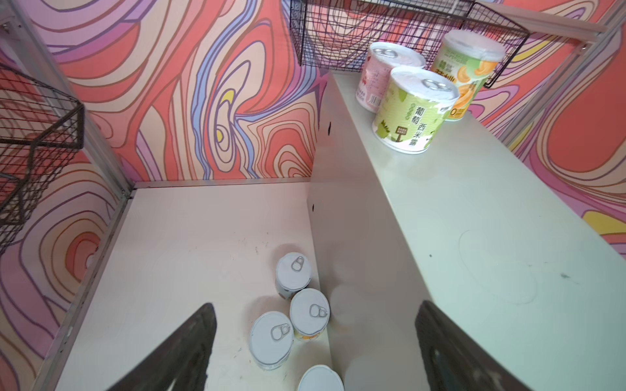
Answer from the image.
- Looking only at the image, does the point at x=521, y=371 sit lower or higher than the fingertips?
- lower
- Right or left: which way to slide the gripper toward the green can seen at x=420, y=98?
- right
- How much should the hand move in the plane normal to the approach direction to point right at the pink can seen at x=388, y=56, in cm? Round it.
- right: 10 centimetres, up: 11 centimetres
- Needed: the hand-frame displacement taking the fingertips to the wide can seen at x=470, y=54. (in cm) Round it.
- right: 19 centimetres, up: 11 centimetres, forward: 24 centimetres
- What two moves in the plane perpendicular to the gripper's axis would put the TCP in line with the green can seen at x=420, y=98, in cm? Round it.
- right: 11 centimetres, up: 7 centimetres
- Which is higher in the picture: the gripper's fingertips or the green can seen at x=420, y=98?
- the green can seen at x=420, y=98
